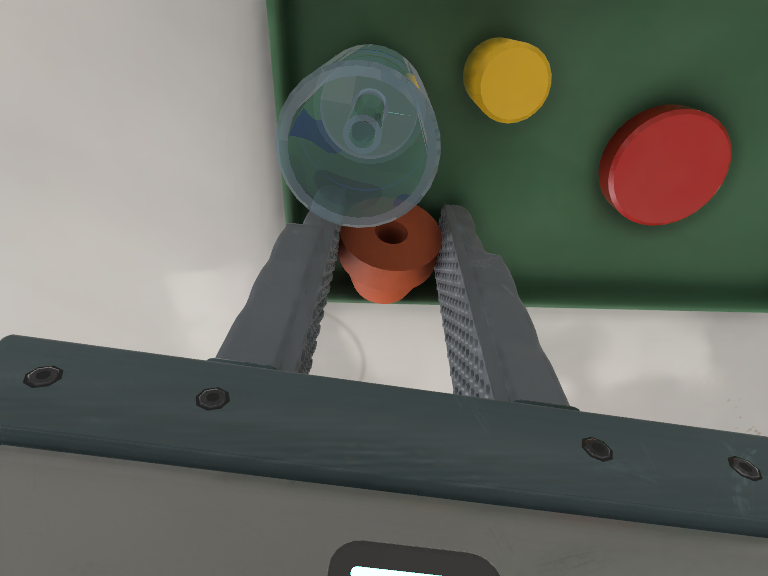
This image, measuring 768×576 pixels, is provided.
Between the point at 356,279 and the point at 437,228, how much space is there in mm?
38

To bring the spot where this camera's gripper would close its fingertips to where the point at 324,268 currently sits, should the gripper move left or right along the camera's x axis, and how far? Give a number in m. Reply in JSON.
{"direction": "left", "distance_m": 0.019}

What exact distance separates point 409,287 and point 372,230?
0.086 feet

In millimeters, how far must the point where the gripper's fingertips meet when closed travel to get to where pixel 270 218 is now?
54

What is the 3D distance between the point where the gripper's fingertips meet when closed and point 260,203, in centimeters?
5.8

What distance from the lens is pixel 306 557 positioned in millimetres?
53

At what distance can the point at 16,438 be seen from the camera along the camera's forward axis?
6.2 centimetres

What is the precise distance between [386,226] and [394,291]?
27 mm

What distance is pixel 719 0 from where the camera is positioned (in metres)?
0.169

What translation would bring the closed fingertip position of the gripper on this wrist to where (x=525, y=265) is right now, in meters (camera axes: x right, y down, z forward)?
(0.061, 0.017, 0.014)

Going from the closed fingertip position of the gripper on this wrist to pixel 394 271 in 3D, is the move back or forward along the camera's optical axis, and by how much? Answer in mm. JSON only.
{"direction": "back", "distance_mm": 29}

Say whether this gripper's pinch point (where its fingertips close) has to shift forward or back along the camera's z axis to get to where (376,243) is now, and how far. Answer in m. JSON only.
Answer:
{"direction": "back", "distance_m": 0.022}

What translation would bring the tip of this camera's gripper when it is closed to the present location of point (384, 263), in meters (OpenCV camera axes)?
(-0.003, 0.019, -0.027)

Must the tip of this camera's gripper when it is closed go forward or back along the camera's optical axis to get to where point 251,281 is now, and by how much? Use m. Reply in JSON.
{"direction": "forward", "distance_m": 0.027}

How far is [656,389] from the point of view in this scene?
260 millimetres

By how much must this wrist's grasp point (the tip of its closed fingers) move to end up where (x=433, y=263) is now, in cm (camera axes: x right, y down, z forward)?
(1.6, 1.8, -1.9)

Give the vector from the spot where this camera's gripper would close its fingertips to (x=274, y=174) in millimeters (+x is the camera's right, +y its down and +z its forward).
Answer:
(-49, -21, 1)

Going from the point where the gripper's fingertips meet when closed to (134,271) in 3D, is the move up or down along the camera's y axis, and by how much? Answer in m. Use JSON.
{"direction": "down", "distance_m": 0.020}

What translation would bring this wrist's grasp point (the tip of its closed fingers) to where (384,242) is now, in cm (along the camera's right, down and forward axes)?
(-0.3, 1.0, -2.1)

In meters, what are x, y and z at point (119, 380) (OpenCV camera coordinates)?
(-0.039, 0.014, 0.072)
